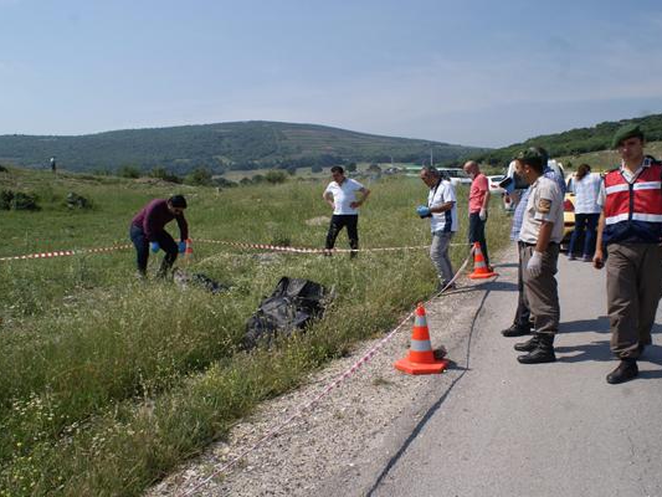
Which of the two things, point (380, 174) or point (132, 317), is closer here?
point (132, 317)

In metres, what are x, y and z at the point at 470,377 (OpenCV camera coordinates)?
(1.15, 1.06, 4.91)

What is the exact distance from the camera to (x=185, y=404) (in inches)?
168

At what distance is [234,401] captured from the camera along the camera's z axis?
454 centimetres

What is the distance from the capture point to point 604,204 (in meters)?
4.82

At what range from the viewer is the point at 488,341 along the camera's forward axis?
5918 millimetres

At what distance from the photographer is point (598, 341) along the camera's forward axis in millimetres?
5683

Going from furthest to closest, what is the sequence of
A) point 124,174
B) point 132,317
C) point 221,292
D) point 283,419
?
point 124,174 → point 221,292 → point 132,317 → point 283,419

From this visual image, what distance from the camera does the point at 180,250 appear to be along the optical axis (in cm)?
964

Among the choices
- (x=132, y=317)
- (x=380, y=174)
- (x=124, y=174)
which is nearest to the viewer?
(x=132, y=317)

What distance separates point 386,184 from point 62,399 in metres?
27.0

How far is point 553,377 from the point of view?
4781mm

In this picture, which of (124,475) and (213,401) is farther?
(213,401)

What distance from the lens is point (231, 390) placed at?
4.59 metres

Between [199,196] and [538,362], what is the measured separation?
2823 centimetres

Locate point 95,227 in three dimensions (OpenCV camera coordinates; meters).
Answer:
(-8.08, -0.70, 21.06)

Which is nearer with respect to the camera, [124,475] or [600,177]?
[124,475]

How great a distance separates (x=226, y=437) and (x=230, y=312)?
87.6 inches

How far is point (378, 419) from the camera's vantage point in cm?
424

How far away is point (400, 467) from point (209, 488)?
112 cm

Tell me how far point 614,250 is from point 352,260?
545cm

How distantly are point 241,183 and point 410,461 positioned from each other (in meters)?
48.2

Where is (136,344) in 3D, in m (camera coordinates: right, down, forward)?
(-1.67, 0.82, 5.24)
